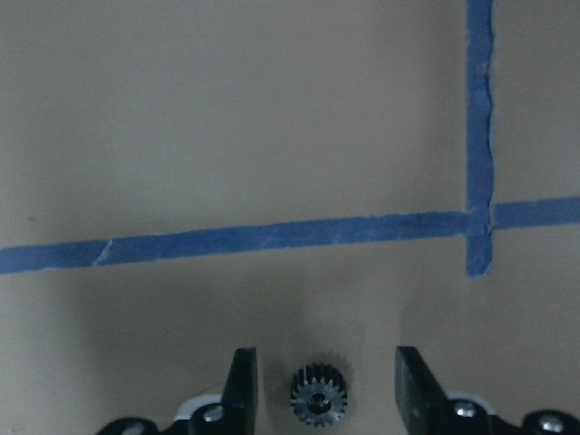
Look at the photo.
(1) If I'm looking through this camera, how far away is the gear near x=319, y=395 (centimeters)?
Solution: 16.6 centimeters.
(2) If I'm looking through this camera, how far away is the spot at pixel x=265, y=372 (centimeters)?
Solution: 16.9 centimeters.
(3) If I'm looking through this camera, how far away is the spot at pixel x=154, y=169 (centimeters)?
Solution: 15.2 centimeters.
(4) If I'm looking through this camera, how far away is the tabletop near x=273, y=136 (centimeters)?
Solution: 14.9 centimeters.
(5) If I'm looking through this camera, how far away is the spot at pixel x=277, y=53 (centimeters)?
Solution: 14.3 centimeters.
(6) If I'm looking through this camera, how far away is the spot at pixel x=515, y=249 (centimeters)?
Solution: 15.7 centimeters.
